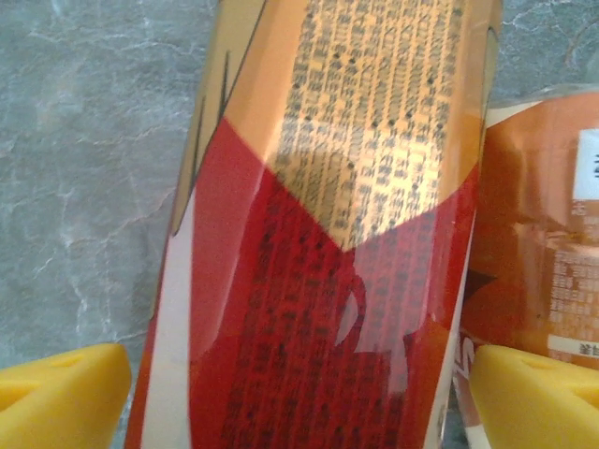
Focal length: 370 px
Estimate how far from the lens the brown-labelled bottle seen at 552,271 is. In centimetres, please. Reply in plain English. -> The distance from the camera to the brown-labelled bottle seen at 552,271 is 7.9 cm.
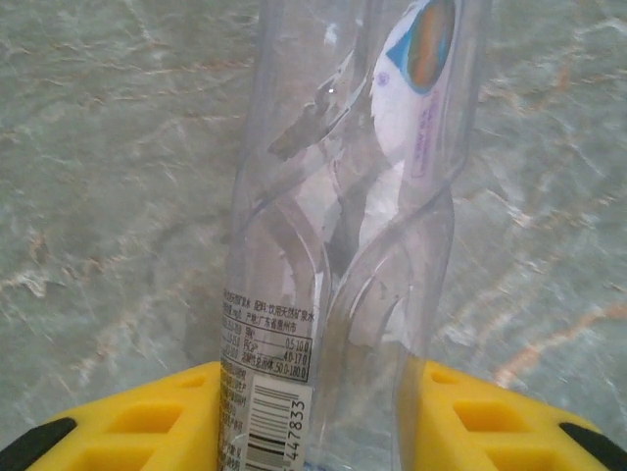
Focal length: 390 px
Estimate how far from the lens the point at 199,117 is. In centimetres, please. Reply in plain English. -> The distance from the camera to the point at 199,117 is 12.6 cm.
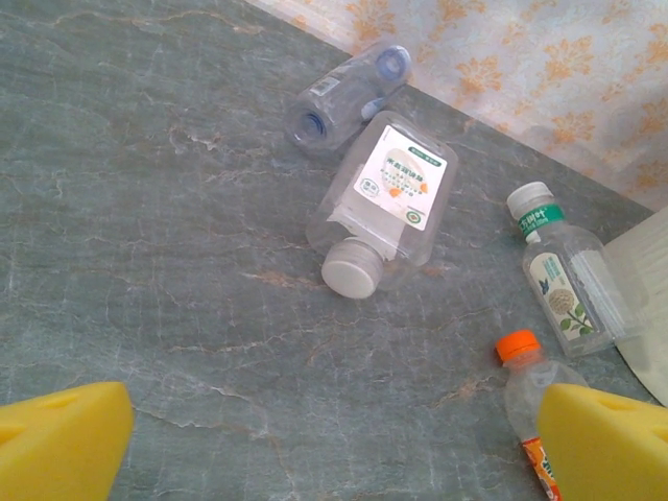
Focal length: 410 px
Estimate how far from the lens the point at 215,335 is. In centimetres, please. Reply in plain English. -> The distance from the camera to the point at 215,335 is 25.6 cm.
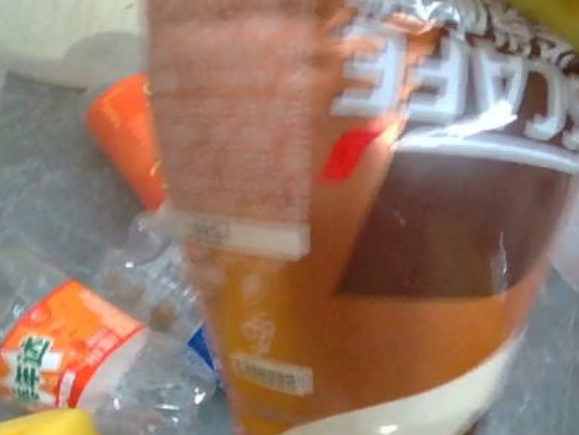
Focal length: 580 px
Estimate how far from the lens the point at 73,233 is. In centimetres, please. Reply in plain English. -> The distance from the camera to the point at 73,233 is 35.7 cm.
